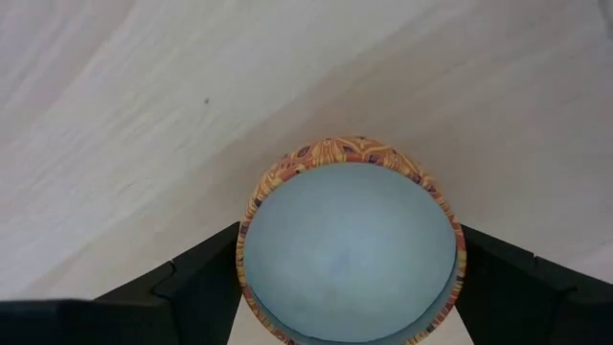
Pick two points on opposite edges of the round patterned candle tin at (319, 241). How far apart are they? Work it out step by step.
Physical span ≈ 5.7 cm
Opposite edges: (238, 241), (464, 241)
Span in pixels = 464 - 238 = 226 px
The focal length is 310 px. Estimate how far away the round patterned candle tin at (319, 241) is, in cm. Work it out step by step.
Distance from the camera = focal length * physical span / span in pixels = 310 * 5.7 / 226 = 7.8 cm
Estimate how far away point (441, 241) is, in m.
0.078
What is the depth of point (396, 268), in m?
0.080
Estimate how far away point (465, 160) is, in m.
0.106
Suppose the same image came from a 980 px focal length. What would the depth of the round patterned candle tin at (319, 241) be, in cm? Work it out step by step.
Distance from the camera = focal length * physical span / span in pixels = 980 * 5.7 / 226 = 24.7 cm
